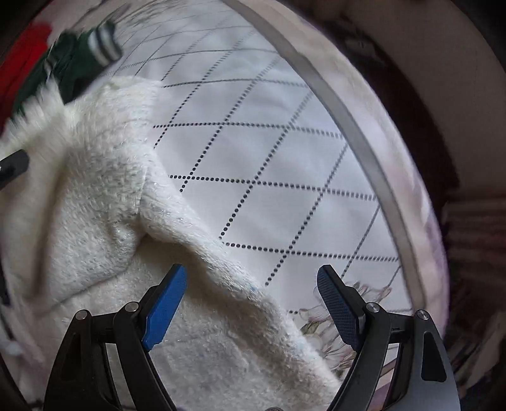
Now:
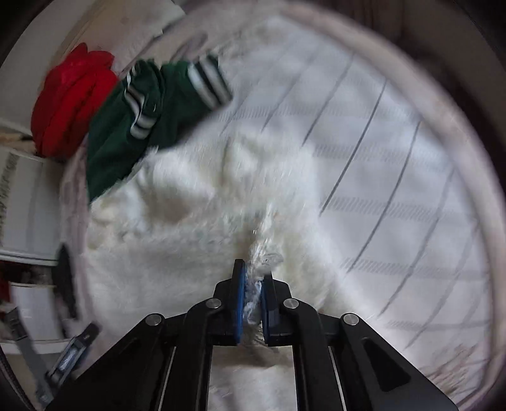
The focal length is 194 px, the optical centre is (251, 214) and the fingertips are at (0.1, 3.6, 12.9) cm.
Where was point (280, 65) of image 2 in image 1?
[167, 24]
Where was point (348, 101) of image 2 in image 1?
[210, 44]
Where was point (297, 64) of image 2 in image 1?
[181, 22]
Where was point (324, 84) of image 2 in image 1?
[196, 34]
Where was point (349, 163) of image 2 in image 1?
[196, 89]
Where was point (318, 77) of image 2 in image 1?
[193, 30]
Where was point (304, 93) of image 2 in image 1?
[174, 42]
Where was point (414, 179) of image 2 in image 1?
[259, 95]
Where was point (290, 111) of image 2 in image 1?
[157, 56]
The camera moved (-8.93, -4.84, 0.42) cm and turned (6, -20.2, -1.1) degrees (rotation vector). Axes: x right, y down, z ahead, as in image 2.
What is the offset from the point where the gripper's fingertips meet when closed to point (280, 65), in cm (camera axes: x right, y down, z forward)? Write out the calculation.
In image 1: (167, 24)
Lens distortion: too large to triangulate
Depth by eye ≈ 20.8 cm
Right of the camera ≈ 3.9 cm
Down from the camera ≈ -20.6 cm
From the fingertips = (right, down, depth) − fingertips = (3.9, -20.6, 20.8) − (0.1, 3.6, 12.9) = (3.8, -24.2, 7.9) cm
Would closing now pinch that exact spot? no
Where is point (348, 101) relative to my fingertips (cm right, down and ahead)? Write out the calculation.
In image 1: (210, 44)
Lens distortion: too large to triangulate
Depth by eye ≈ 16.6 cm
Right of the camera ≈ 10.6 cm
Down from the camera ≈ -12.3 cm
From the fingertips = (right, down, depth) − fingertips = (10.6, -12.3, 16.6) − (0.1, 3.6, 12.9) = (10.5, -15.9, 3.7) cm
Would closing now pinch that exact spot? no
